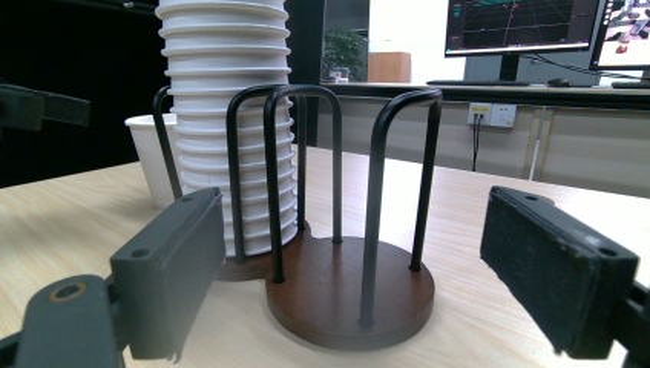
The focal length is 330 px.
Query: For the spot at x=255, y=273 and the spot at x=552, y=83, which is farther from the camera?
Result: spot at x=552, y=83
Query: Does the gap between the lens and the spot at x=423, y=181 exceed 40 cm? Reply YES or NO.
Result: NO
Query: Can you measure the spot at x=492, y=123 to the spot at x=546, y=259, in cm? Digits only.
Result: 142.8
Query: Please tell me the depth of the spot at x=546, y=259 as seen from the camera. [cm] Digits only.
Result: 7.2
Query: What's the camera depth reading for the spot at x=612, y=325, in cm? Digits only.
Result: 6.3
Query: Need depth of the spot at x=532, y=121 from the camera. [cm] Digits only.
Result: 127.4
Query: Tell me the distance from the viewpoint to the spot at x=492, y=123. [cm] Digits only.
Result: 132.7
